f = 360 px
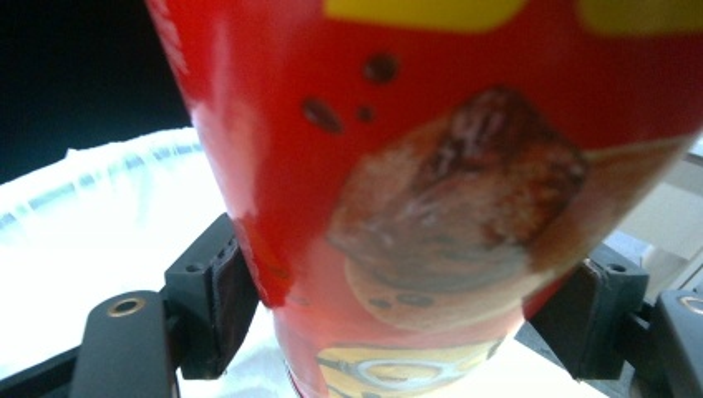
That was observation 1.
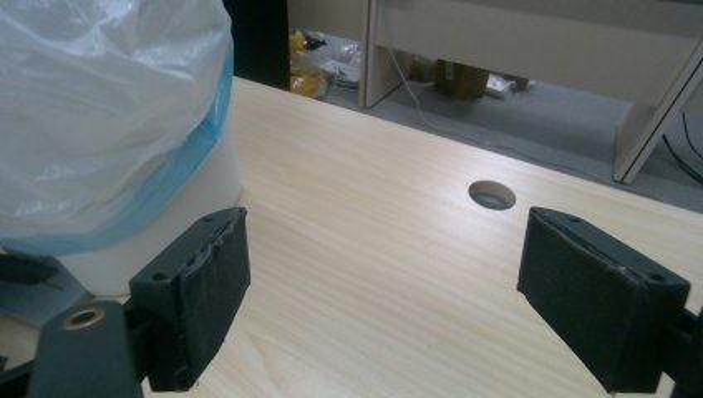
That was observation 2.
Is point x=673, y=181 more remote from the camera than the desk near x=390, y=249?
yes
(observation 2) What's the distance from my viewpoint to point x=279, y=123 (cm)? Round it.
approx. 48 cm
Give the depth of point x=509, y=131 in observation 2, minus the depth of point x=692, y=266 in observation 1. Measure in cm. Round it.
47 cm
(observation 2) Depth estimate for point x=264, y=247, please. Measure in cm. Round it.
approx. 32 cm
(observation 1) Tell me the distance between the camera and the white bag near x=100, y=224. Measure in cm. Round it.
approx. 26 cm
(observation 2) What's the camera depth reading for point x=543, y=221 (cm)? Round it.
approx. 8 cm
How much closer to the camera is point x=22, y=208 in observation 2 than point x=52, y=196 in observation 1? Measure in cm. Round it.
3 cm
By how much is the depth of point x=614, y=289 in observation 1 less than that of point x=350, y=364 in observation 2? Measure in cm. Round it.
18 cm
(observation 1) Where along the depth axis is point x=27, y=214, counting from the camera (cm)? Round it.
approx. 21 cm
